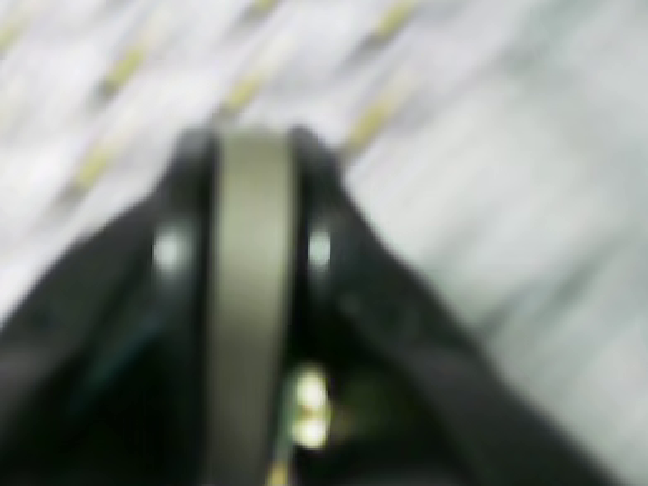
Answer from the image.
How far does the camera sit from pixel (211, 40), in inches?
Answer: The depth of pixel (211, 40) is 7.6in.
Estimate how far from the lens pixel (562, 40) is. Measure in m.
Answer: Seen from the camera, pixel (562, 40) lies at a depth of 0.198m.
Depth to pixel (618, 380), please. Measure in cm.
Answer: Along the camera's viewing axis, pixel (618, 380) is 19.1cm out.
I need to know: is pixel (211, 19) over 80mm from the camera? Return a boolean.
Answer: True
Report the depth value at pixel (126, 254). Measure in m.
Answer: The z-distance from the camera to pixel (126, 254) is 0.096m.
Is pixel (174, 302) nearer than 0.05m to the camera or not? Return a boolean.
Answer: False
